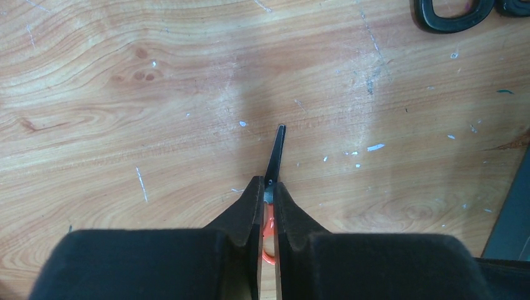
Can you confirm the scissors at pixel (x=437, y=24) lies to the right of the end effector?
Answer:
yes
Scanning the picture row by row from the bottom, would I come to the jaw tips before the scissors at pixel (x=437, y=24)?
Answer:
Yes.
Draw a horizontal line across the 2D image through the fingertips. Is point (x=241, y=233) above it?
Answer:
No.
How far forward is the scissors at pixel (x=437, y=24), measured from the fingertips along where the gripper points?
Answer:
Around 0.034m forward.
